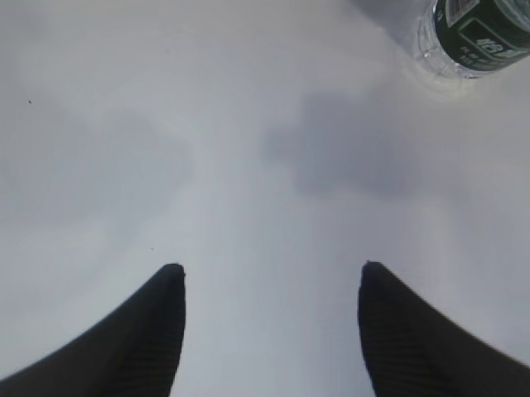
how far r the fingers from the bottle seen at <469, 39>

0.176 m

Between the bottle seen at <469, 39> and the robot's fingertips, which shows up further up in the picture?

the bottle seen at <469, 39>

